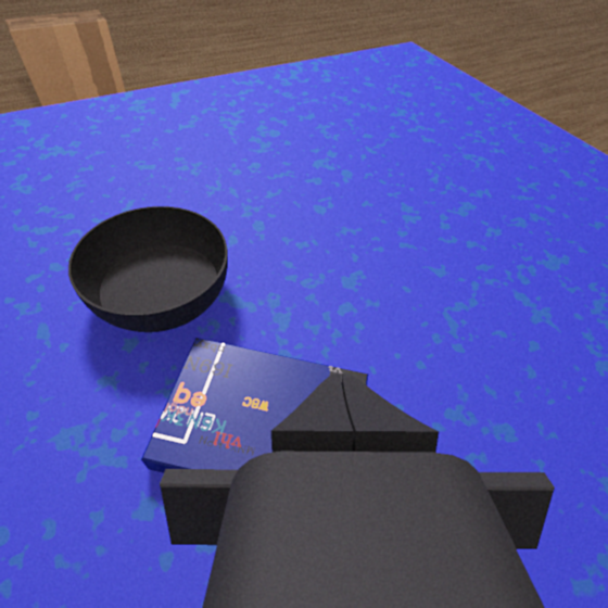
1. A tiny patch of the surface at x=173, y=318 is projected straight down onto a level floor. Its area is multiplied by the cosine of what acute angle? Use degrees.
82°
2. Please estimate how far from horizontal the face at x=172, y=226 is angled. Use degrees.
75°
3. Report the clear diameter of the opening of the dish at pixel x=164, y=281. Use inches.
3 in
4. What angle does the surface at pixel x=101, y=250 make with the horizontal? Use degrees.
74°
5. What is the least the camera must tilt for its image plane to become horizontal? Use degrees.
39°
